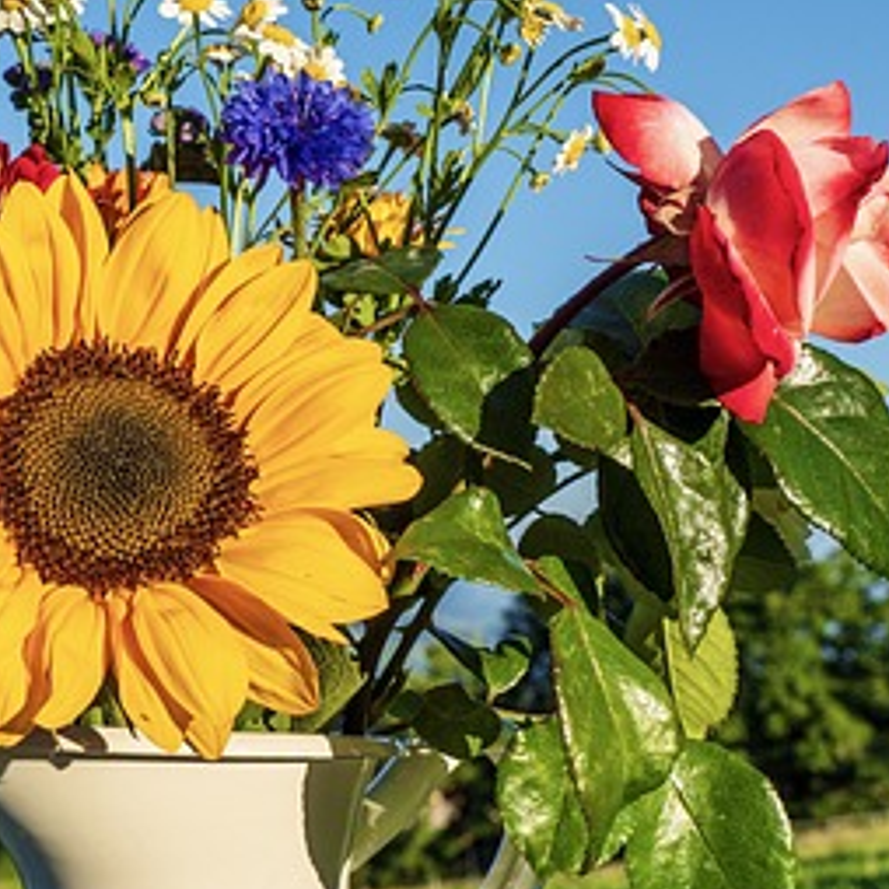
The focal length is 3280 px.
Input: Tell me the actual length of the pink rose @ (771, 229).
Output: 8.2 cm
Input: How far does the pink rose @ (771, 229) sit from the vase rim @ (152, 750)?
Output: 20.8 cm
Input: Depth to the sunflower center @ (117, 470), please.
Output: 81.2 cm
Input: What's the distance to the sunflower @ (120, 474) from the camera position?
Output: 81.2 cm
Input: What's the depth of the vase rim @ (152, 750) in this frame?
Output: 85.3 cm
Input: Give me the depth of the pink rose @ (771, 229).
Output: 79.7 cm
